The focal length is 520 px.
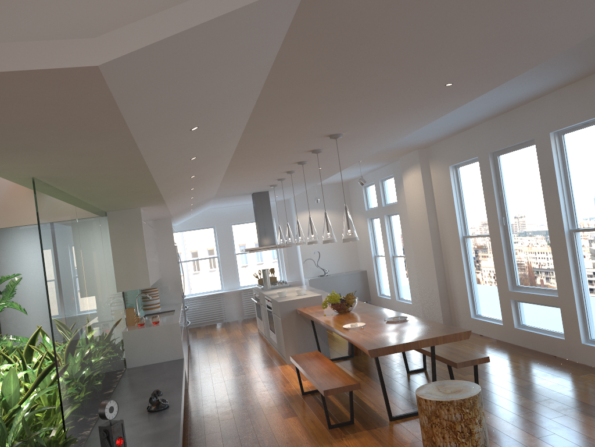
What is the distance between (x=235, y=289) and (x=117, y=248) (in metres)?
5.49

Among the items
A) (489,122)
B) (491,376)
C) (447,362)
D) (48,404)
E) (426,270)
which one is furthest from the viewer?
(426,270)

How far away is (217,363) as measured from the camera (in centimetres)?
745

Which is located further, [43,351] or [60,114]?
[43,351]

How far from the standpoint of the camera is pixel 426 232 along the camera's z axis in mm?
7874

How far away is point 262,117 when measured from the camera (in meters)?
3.71

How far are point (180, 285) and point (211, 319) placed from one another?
2.69 m

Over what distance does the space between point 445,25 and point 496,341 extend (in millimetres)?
5045

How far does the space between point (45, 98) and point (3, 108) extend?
187 millimetres

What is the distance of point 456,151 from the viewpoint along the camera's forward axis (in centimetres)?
695

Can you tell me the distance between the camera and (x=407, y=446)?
3807 mm

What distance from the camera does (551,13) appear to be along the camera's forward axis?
2.45m

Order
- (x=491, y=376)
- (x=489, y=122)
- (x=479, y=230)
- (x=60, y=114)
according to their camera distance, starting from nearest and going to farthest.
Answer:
(x=60, y=114)
(x=491, y=376)
(x=489, y=122)
(x=479, y=230)

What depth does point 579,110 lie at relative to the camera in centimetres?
477

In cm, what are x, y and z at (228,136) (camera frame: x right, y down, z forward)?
(-53, -67, 396)

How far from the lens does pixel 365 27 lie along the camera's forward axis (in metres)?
2.30

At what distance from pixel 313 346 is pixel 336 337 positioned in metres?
1.34

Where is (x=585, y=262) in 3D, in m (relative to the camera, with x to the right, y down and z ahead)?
(2.82, 0.38, 5.04)

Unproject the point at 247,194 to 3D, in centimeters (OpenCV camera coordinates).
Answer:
(-89, -52, 926)

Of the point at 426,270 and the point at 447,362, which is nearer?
the point at 447,362

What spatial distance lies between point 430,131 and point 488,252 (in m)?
1.76

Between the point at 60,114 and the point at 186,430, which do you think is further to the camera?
the point at 186,430

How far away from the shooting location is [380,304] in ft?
34.8
